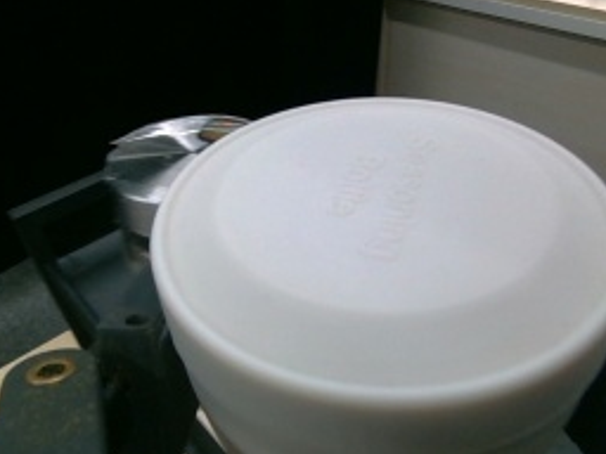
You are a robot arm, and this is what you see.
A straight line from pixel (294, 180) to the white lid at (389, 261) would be 2.1 centimeters long.
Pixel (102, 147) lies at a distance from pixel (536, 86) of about 121.5 centimeters.
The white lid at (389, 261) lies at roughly 6.6 centimeters from the camera.
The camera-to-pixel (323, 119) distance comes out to 9.1 centimeters.
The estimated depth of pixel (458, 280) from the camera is 6.3 centimeters.
